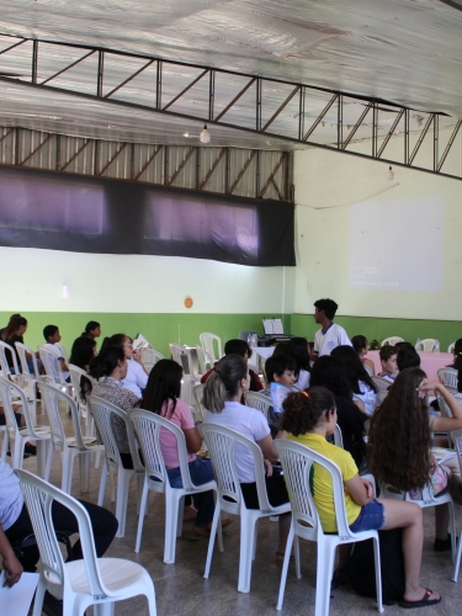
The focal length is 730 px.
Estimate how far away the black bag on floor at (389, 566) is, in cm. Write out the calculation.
Edge pixels: (389, 529), (388, 604)
True size ≈ 35.7 cm
Size in the image = √((389 - 388)² + (604 - 529)²) = 75 px
Depth = focal length · true size / size in the image = 730 · 35.7 / 75 = 347.5 cm
